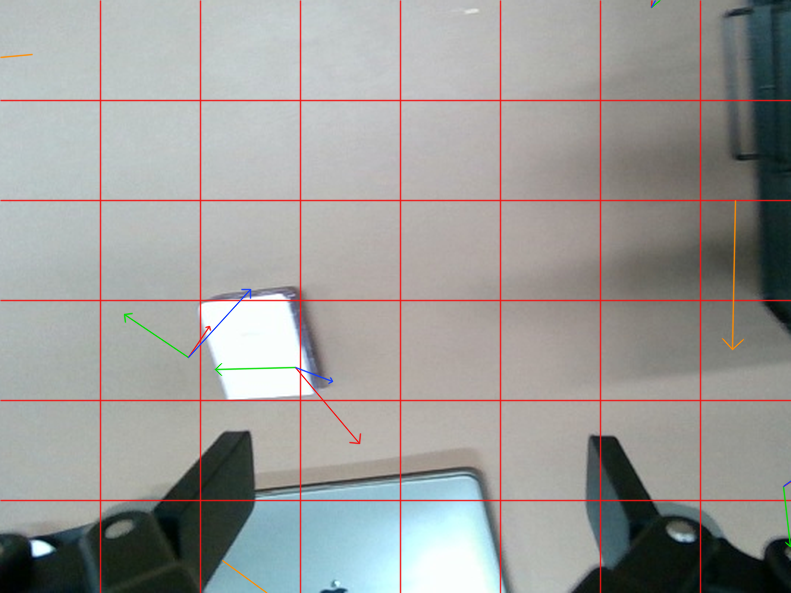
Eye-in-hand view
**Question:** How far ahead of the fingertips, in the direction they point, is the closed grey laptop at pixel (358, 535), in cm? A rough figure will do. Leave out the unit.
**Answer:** 29

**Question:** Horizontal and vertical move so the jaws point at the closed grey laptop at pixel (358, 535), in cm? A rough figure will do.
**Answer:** 7 left and 22 down

